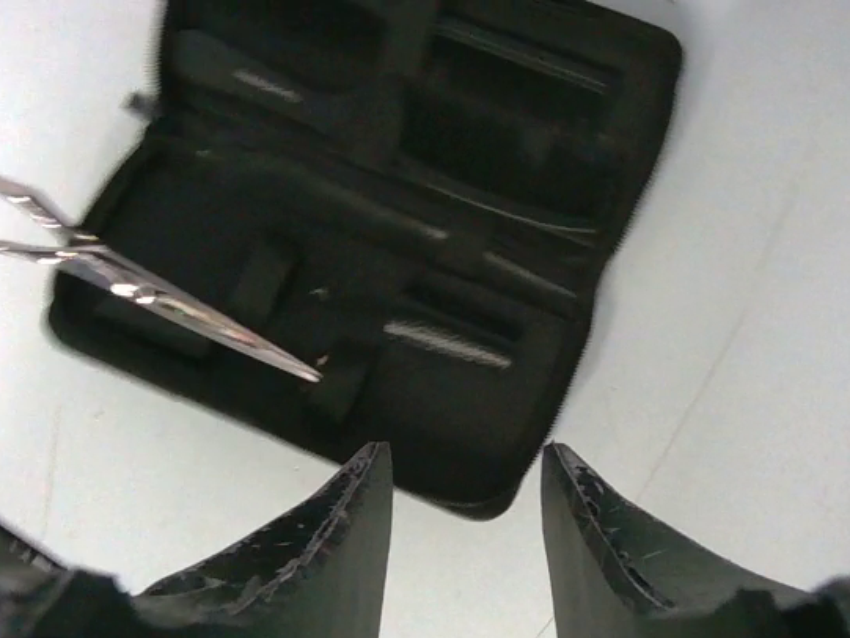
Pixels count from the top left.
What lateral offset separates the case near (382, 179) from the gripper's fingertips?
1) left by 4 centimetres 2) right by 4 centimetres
1
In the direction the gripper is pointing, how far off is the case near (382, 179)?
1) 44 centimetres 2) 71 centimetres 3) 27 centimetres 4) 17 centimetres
4
